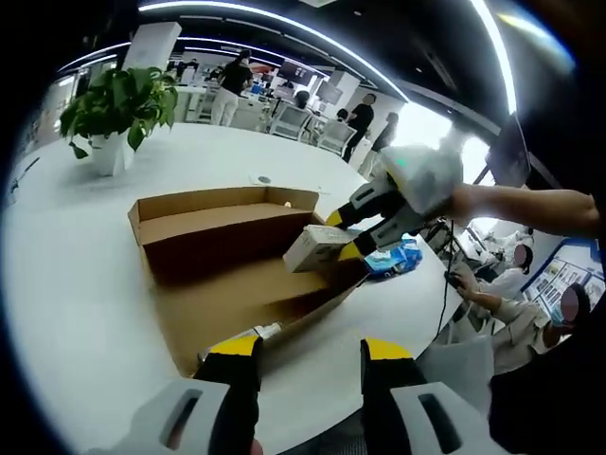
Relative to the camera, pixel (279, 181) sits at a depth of 60 cm.
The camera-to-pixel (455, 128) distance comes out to 299 cm.
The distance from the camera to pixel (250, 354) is 7 cm.
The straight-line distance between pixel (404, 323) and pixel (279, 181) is 53 cm.
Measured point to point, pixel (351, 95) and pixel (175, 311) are 602 cm apart.
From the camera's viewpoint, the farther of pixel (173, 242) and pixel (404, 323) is pixel (404, 323).
